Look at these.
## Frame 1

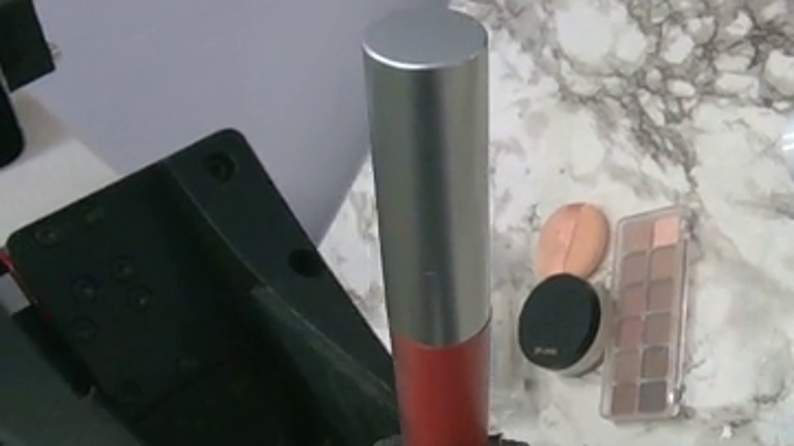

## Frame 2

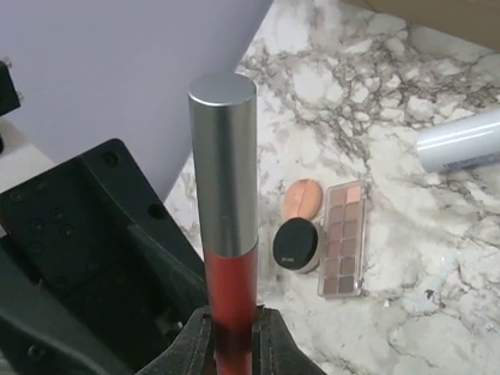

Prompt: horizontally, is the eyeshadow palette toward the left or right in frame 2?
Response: Right.

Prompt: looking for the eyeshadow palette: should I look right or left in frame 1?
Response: Right.

